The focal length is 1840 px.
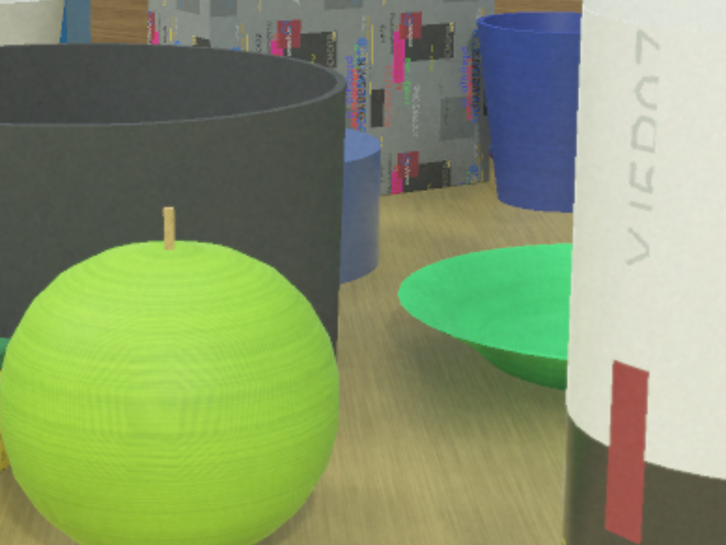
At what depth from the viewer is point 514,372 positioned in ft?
1.97

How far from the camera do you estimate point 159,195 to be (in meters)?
0.52

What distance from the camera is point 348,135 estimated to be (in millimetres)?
760

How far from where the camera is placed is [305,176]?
559mm

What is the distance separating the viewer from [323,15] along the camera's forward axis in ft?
2.72

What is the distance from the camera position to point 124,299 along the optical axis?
0.43 m

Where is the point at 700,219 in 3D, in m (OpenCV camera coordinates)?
(0.057, -0.009, 0.308)

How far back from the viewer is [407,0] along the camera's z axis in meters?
0.85

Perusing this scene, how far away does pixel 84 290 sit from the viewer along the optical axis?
17.18 inches

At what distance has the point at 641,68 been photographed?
31.1cm
